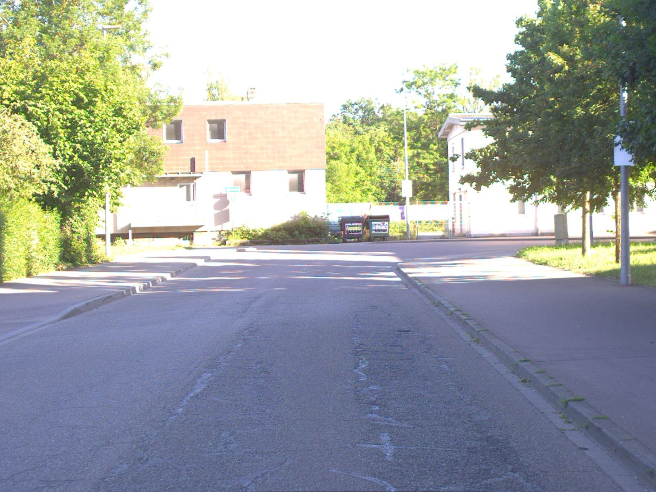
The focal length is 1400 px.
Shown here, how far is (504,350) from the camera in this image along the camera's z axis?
635 inches

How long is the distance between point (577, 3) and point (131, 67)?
805 inches

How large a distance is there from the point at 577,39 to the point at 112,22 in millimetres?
27933

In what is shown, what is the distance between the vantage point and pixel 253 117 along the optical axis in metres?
75.7

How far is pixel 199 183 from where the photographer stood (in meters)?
75.6

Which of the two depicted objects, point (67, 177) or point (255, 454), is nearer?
point (255, 454)

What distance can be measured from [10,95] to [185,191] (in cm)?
3242

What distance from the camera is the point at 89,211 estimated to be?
1754 inches

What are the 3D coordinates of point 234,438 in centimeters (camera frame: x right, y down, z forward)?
(-67, 136, 1001)

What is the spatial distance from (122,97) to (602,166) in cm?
2111

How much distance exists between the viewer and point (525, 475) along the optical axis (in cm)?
865

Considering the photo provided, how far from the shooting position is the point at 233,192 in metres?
75.8

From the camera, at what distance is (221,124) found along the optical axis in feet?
249

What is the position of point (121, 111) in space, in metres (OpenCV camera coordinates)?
(-6.46, -4.19, 44.08)

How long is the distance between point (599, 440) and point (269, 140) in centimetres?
6639

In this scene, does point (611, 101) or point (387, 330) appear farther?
point (611, 101)

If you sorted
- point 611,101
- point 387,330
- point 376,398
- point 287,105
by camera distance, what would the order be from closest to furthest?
point 376,398 → point 387,330 → point 611,101 → point 287,105

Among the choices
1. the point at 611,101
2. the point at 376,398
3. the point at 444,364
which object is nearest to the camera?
the point at 376,398

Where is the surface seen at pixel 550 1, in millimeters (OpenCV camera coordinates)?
(6212, -6793, 39107)

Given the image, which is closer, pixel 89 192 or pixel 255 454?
pixel 255 454

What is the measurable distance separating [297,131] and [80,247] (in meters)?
32.3

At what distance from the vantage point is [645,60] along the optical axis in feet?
61.1

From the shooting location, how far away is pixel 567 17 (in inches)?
1334
